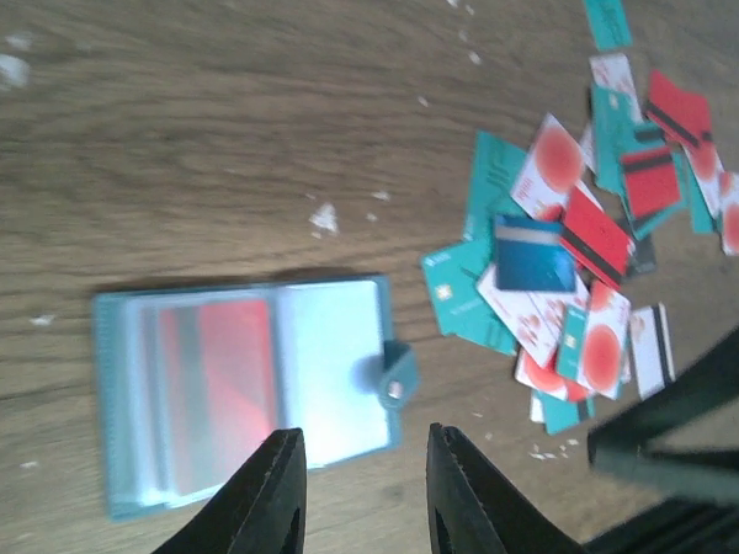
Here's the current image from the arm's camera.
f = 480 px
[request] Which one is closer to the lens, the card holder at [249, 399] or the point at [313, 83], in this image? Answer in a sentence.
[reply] The card holder at [249, 399] is nearer.
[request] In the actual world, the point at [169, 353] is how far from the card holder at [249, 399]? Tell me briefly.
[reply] Close to 0.045m.
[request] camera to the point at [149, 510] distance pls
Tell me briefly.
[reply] Roughly 0.217m.
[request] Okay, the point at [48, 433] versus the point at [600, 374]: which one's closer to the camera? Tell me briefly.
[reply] Closer: the point at [48, 433]
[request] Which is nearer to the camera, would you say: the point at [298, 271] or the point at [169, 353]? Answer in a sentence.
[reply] That's the point at [169, 353].
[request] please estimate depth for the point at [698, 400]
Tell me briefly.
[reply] Roughly 0.141m.
